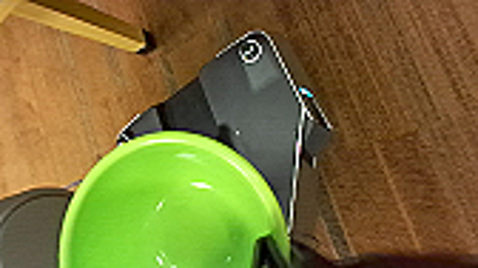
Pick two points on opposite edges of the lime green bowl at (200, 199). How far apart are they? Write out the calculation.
Actual span ≈ 13.1 cm
Endpoints: (72, 199), (274, 199)
Span in the image = 274 − 72 = 202 px
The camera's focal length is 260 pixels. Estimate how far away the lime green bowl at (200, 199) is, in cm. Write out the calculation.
Distance = focal length × actual span ÷ span in the image = 260 × 13.1 ÷ 202 = 16.9 cm
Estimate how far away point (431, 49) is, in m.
0.71
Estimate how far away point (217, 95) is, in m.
0.69
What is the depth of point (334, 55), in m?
0.81
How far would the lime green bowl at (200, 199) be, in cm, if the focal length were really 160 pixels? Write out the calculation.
Distance = focal length × actual span ÷ span in the image = 160 × 13.1 ÷ 202 = 10.4 cm
